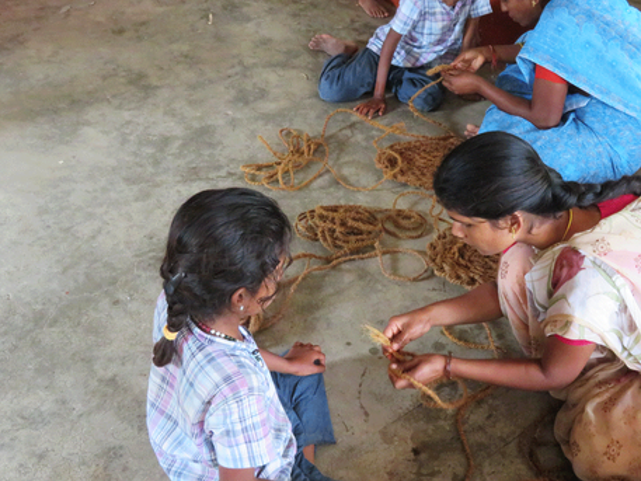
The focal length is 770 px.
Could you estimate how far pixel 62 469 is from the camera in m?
2.15

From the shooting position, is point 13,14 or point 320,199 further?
point 13,14

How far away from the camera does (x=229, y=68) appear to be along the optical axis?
4.01 meters

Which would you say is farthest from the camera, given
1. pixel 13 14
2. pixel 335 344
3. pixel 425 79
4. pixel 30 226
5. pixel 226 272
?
pixel 13 14

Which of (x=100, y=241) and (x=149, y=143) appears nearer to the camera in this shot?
(x=100, y=241)

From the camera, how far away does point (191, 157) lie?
3378 mm

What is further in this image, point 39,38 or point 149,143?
point 39,38

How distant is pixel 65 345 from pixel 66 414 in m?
0.29

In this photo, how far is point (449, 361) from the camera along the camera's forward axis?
1922mm

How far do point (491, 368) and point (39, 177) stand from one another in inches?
85.7

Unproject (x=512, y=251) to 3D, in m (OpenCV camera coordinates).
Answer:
(0.52, 0.03, 2.04)

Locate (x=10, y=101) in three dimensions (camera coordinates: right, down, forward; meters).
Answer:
(-1.45, -0.65, 3.73)

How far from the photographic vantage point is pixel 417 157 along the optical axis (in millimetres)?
3308

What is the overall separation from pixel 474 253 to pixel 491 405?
2.31ft

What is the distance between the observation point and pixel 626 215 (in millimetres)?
1847

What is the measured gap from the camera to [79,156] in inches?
134

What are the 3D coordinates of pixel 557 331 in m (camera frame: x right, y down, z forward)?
(0.56, 0.21, 1.76)

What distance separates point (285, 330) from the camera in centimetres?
259

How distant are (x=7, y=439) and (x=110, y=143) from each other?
1.59 metres

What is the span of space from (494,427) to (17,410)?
1.41m

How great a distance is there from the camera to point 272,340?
2560 millimetres

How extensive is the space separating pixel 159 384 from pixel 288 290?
3.38ft

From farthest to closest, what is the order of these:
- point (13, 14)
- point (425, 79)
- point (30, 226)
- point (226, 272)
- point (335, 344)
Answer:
point (13, 14) > point (425, 79) > point (30, 226) > point (335, 344) > point (226, 272)
